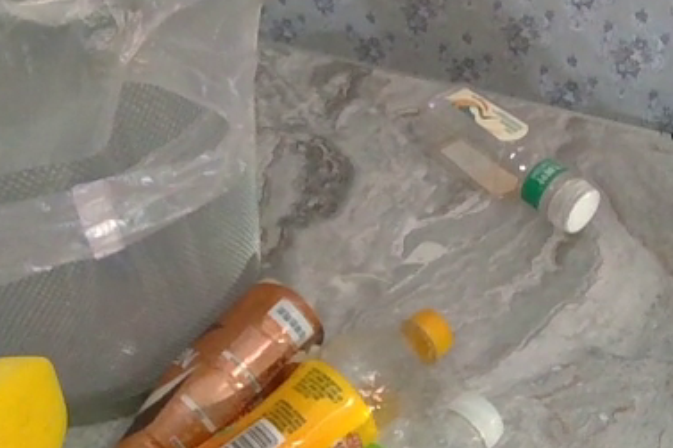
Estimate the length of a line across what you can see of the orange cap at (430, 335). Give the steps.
Actual span ≈ 2.8 cm
Opposite edges: (416, 314), (443, 354)
Span in pixels = √((443 − 416)² + (354 − 314)²) = 48 px
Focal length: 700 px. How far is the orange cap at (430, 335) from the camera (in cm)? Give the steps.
Distance from the camera = focal length × actual span ÷ span in pixels = 700 × 2.8 ÷ 48 = 40.8 cm
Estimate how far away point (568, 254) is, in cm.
53.5
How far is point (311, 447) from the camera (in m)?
0.350
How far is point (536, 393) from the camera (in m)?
0.439
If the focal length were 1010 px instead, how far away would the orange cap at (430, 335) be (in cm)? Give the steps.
Distance from the camera = focal length × actual span ÷ span in pixels = 1010 × 2.8 ÷ 48 = 58.9 cm
